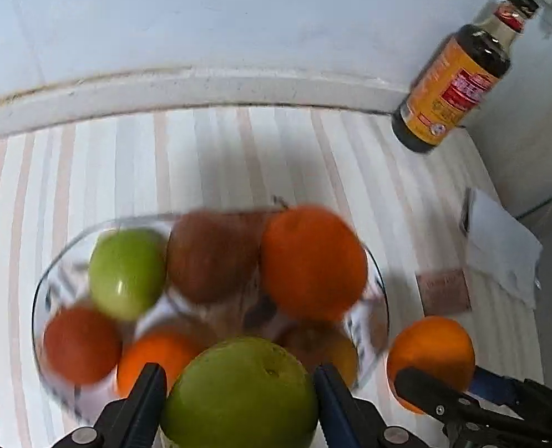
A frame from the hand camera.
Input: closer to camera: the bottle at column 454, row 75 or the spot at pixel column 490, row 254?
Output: The bottle at column 454, row 75.
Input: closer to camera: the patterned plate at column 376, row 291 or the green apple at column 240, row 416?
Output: The green apple.
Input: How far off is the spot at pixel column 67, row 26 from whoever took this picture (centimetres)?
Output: 21 centimetres.
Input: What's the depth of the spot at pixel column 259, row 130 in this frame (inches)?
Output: 13 inches.
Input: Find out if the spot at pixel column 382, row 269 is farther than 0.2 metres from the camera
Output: Yep.
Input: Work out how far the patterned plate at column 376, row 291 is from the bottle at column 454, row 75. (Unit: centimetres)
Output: 23 centimetres.
